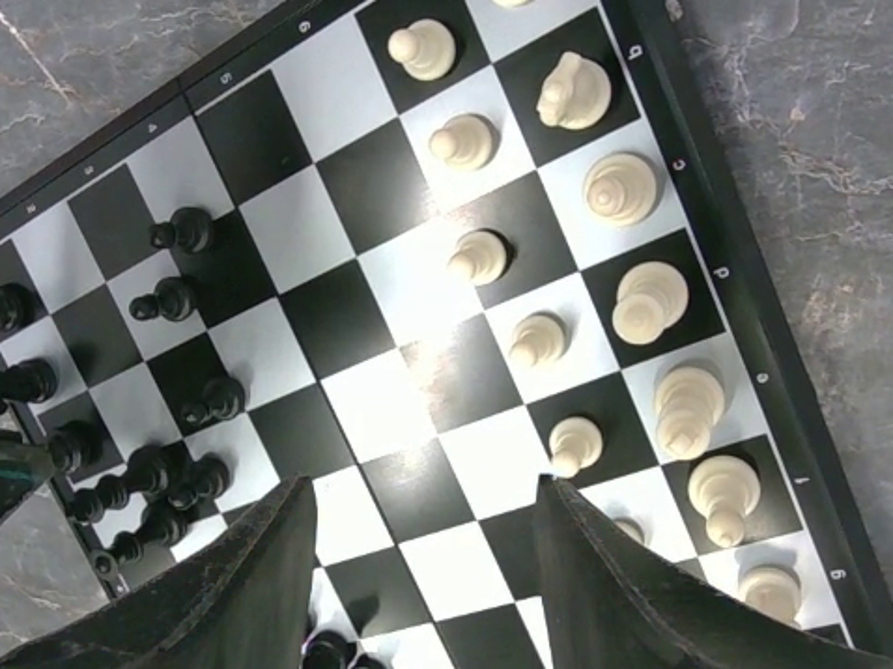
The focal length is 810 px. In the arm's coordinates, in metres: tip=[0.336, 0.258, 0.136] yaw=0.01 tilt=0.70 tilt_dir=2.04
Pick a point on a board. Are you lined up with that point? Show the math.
Board: at (275, 139)
Going straight down, the gripper lands at: (546, 371)
Error right in the picture: about -0.088 m
Error up in the picture: about 0.069 m
Picture right, in the arm's axes = (cos(yaw), sin(yaw)) = (cos(0.01), sin(0.01)) = (1.000, 0.010)
Picture up, in the arm's axes = (-sin(yaw), cos(yaw)) = (-0.010, 1.000)
Move = error right * picture right + error up * picture up = -0.088 * (1.000, 0.010) + 0.069 * (-0.010, 1.000) = (-0.089, 0.068) m
Goal = tip + move = (0.336, 0.258) + (-0.089, 0.068) = (0.247, 0.326) m
Distance to move = sqrt((-0.089)^2 + 0.068^2) = 0.112 m
Lined up (within 0.02 m)? 0.112 >= 0.02, so no
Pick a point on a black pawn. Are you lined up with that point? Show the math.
Black pawn: at (170, 301)
Going straight down, the gripper lands at: (546, 371)
Error right in the picture: about -0.129 m
Error up in the picture: about 0.016 m
Picture right, in the arm's axes = (cos(yaw), sin(yaw)) = (cos(0.01), sin(0.01)) = (1.000, 0.010)
Picture up, in the arm's axes = (-sin(yaw), cos(yaw)) = (-0.010, 1.000)
Move = error right * picture right + error up * picture up = -0.129 * (1.000, 0.010) + 0.016 * (-0.010, 1.000) = (-0.129, 0.015) m
Goal = tip + move = (0.336, 0.258) + (-0.129, 0.015) = (0.207, 0.273) m
Distance to move = sqrt((-0.129)^2 + 0.015^2) = 0.130 m
Lined up (within 0.02 m)? 0.130 >= 0.02, so no
